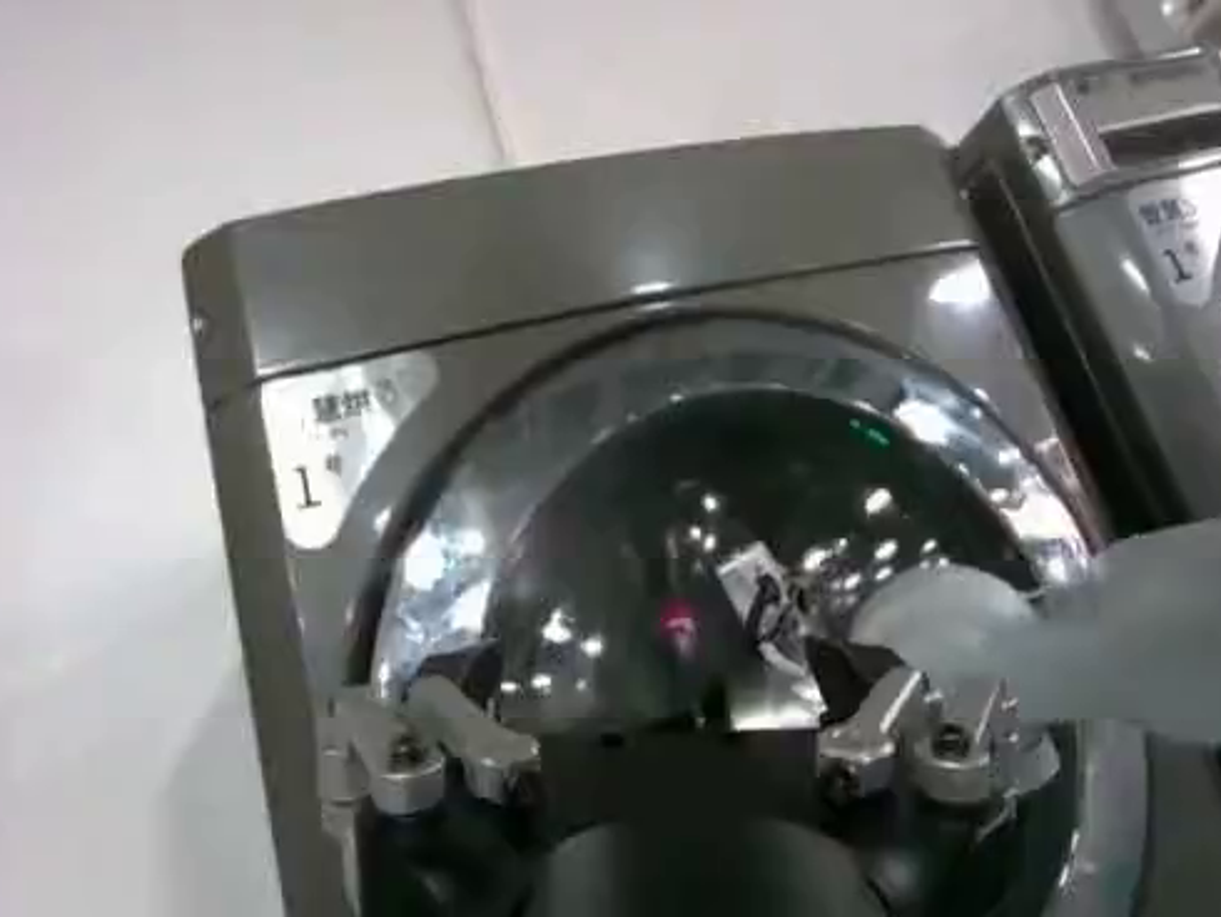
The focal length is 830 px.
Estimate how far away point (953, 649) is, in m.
0.366
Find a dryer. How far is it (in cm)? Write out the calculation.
Location: (624, 397)
Opposite edges: (244, 630), (1088, 500)
Span in the image = √((1088 - 244)² + (630 - 500)²) = 854 px
Physical span ≈ 57.0 cm
Depth = focal length × physical span / span in the image = 830 × 57.0 / 854 = 55.4 cm
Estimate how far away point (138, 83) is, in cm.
127.3
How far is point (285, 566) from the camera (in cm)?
49.7
